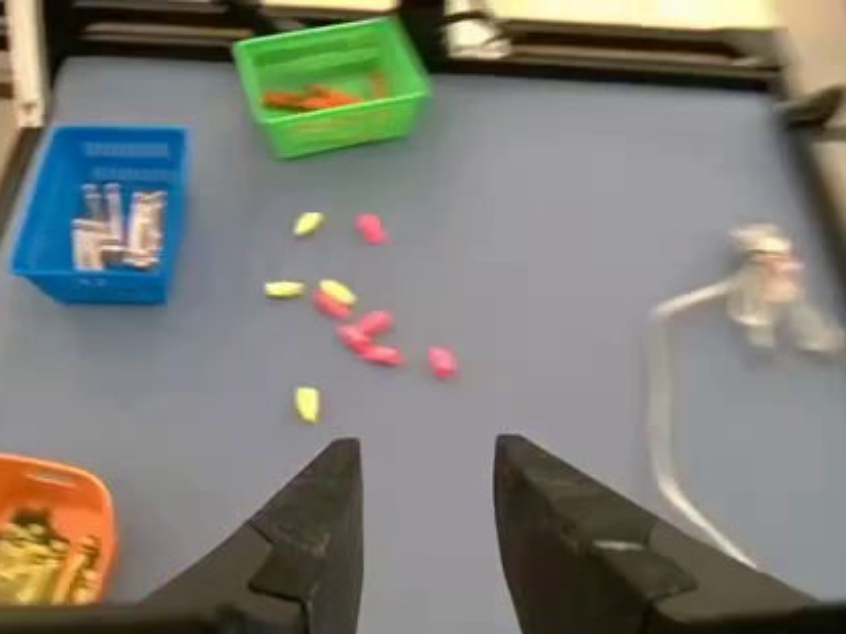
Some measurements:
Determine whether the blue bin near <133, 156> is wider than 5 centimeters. yes
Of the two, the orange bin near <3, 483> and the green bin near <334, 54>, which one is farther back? the green bin
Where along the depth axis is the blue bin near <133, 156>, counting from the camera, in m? 0.575 meters
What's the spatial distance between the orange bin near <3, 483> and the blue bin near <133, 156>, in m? 0.301 meters
